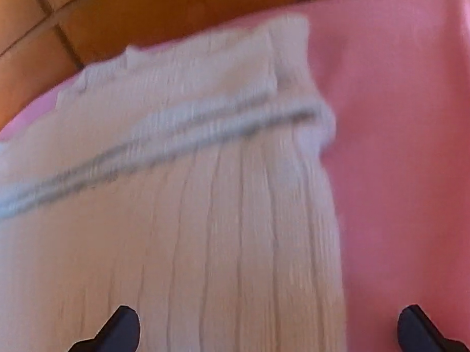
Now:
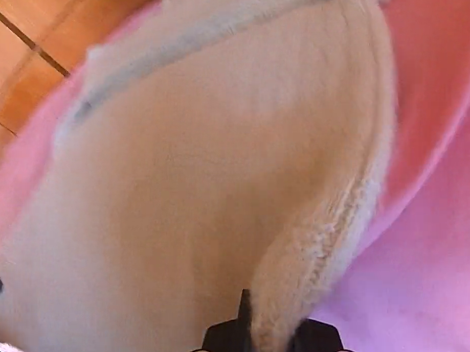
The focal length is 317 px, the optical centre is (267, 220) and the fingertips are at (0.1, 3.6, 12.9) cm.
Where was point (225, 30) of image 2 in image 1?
[110, 171]
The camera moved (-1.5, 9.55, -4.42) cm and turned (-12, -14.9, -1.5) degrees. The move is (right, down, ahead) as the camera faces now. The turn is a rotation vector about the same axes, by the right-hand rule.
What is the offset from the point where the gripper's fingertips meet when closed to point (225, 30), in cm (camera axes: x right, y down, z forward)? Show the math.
In image 1: (110, 171)
Lens distortion: too large to triangulate
Depth: about 24.3 cm
Right of the camera: about -3.8 cm
Down from the camera: about -16.9 cm
From the fingertips = (right, down, depth) - fingertips = (-3.8, -16.9, 24.3) - (0.1, 3.6, 12.9) = (-3.9, -20.5, 11.4) cm
If I closed now, would that point be between the fingertips? no
